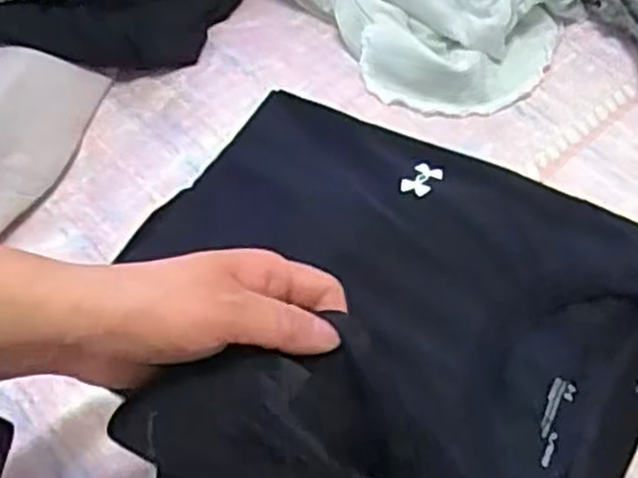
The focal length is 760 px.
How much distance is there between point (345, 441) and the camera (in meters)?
0.372

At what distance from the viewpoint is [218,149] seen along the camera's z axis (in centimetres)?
61.8

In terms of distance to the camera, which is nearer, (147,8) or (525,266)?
(525,266)

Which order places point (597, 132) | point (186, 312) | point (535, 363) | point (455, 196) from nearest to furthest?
point (186, 312)
point (535, 363)
point (455, 196)
point (597, 132)

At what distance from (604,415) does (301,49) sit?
0.399m

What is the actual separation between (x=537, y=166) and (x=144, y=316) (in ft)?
1.224

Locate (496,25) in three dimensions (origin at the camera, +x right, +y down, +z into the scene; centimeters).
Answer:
(15.2, -18.4, 63.6)

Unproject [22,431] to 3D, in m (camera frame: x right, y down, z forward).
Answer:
(-0.186, 0.120, 0.511)

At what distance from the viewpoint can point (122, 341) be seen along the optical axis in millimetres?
343

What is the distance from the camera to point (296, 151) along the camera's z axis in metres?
0.597

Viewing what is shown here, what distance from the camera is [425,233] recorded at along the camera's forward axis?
0.540 m

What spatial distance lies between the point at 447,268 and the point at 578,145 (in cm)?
18.4

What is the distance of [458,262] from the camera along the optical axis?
524 millimetres

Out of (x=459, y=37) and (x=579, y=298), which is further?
(x=459, y=37)

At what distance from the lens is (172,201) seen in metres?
0.585

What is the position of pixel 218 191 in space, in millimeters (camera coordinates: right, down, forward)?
(-75, -36, 584)

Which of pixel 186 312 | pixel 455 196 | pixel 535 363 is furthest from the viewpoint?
pixel 455 196

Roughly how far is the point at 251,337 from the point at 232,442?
0.161 feet

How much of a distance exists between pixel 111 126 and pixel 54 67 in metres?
0.064

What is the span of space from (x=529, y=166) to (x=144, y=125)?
0.322 metres

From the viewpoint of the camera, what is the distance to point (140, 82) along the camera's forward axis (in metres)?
0.667

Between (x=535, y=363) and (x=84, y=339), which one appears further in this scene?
(x=535, y=363)

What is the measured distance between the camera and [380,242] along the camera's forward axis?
541mm
